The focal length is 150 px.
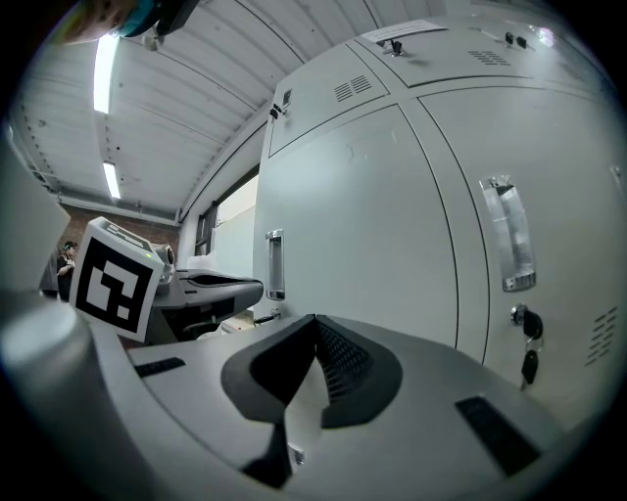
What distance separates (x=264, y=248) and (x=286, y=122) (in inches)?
11.45

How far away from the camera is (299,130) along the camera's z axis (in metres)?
0.248

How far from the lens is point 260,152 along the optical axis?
1611mm

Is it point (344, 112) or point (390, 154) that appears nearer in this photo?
point (390, 154)

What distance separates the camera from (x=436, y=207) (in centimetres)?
11.9

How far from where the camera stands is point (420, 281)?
121 mm

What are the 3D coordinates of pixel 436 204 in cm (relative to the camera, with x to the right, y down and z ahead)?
(11.8, -4.2, 11.9)

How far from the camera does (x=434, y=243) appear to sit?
0.118 meters

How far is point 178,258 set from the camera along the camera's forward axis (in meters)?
3.014

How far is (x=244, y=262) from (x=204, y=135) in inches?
71.58

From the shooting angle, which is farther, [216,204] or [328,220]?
[216,204]

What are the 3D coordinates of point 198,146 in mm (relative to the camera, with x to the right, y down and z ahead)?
(-1704, -1446, 1553)

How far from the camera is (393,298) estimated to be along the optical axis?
13.3 cm

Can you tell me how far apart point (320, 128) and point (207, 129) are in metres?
2.229

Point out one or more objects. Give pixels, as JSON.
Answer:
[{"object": "hanging key", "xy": [528, 362]}, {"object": "handle", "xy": [509, 230]}]

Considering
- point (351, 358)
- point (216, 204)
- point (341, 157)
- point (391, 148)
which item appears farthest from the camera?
point (216, 204)

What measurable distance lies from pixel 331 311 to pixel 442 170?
0.653ft

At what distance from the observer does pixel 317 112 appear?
0.228 m
